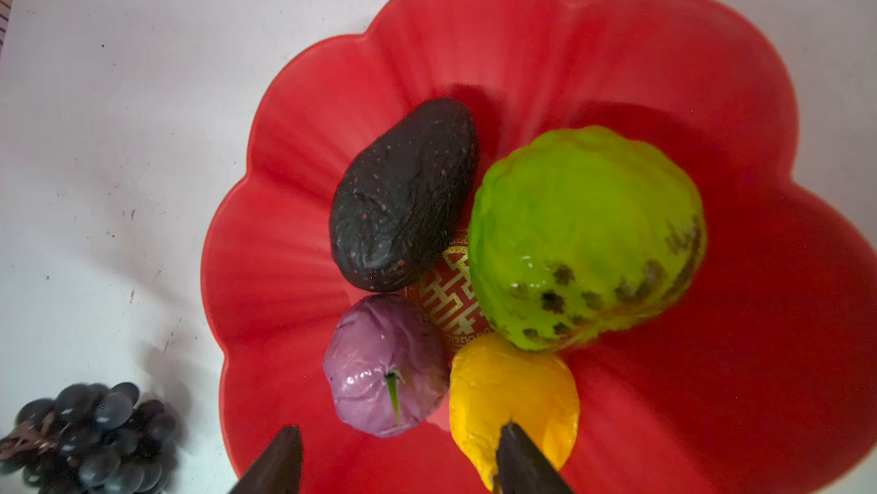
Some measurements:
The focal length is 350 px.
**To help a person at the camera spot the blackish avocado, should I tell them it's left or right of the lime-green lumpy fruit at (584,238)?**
Left.

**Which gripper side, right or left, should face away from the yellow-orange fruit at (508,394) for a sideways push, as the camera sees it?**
Left.

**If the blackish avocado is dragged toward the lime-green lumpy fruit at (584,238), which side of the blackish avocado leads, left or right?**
Right.

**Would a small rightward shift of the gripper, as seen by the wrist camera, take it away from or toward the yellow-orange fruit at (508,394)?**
Toward.

